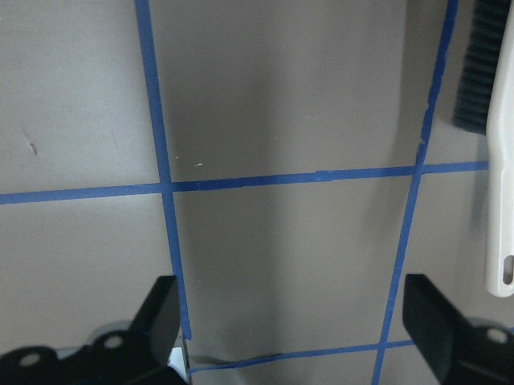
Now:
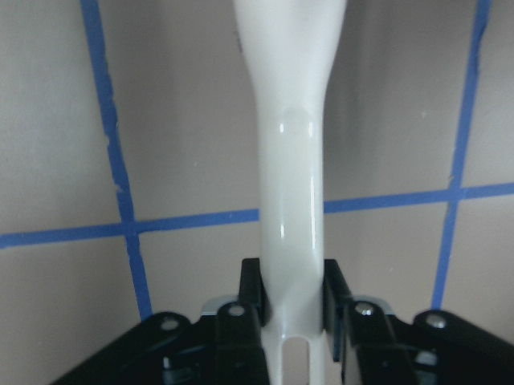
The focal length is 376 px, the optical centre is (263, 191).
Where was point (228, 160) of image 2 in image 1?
hidden
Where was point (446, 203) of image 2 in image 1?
out of view
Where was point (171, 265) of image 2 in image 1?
[433, 199]
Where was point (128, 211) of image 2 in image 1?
[420, 158]
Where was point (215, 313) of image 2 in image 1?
on the gripper
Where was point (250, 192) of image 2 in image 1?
hidden
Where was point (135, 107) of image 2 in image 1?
[453, 82]
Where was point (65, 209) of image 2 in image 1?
[380, 155]
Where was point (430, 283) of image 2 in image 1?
out of view
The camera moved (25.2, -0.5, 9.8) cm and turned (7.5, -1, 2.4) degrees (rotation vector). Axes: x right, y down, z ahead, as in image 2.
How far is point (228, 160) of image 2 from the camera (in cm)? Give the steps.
In image 1: hidden, so can't triangulate
Estimated depth ~ 26.0 cm
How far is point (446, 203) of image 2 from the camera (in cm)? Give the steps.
In image 1: out of view, so can't triangulate
Estimated depth ~ 29.4 cm
